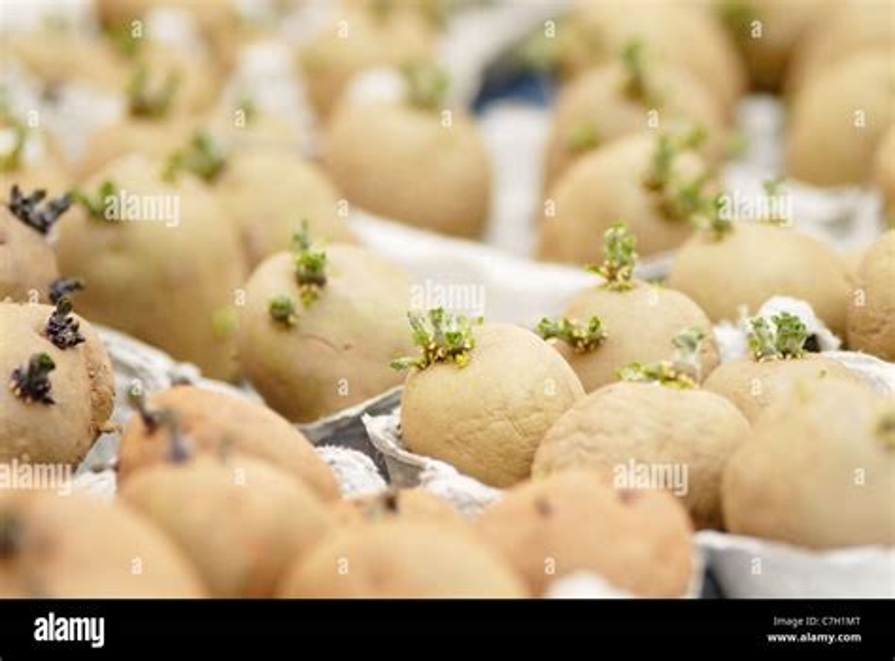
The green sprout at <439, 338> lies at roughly 63.7 centimeters from the camera.
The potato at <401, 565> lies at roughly 51.0 centimeters from the camera.
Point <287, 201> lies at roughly 84.7 centimeters from the camera.
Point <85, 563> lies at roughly 49.9 centimeters from the camera.
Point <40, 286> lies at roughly 69.9 centimeters from the camera.
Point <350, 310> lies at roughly 71.9 centimeters from the camera.
